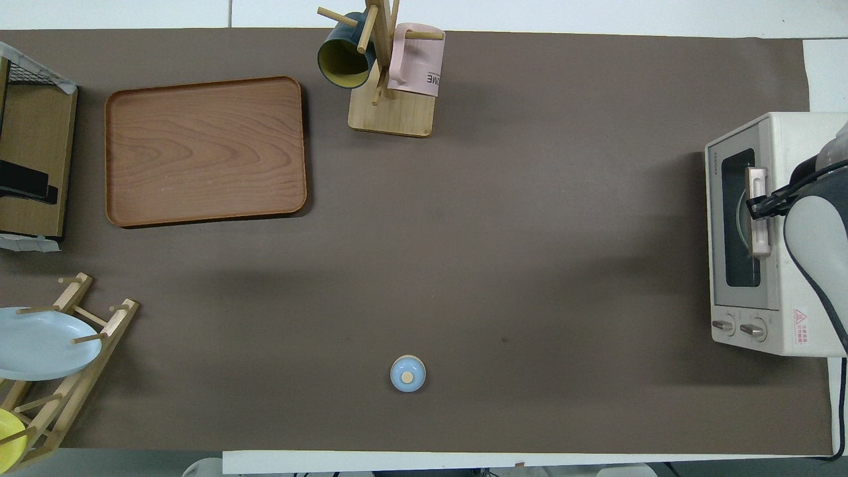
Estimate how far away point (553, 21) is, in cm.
89.0
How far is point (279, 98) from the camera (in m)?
0.872
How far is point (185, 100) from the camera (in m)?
0.875
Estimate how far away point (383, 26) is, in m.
0.627
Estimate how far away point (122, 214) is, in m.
0.848
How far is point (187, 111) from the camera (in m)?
0.871
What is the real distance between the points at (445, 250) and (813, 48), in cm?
82.6
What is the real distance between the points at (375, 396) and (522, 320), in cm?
30.3
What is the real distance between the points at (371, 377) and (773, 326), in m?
0.643
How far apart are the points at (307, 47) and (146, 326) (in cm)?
60.8
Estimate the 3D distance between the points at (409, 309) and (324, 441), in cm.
28.0
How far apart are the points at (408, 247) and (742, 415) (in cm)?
67.7
